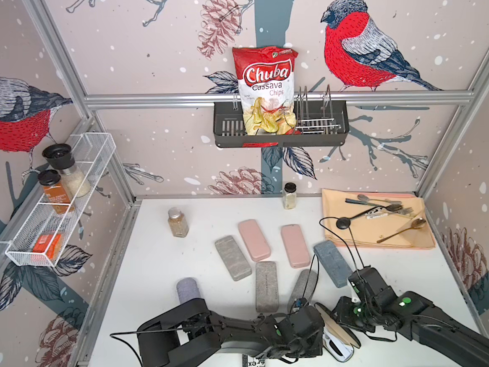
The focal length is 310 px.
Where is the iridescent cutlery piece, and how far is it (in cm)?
(347, 199), 121.6 cm
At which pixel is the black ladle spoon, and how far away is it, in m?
(343, 222), 1.134 m
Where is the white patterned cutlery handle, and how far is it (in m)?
(377, 213), 1.164 m
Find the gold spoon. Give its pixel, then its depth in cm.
(419, 222), 111.5 cm
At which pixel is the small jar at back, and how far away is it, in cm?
(291, 198), 114.8 cm
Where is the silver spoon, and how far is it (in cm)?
(362, 196), 121.4 cm
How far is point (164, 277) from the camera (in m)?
0.998
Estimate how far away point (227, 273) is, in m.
1.005
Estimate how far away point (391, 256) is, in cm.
105.7
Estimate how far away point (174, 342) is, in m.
0.485
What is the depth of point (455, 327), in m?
0.518
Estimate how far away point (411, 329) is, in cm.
56.6
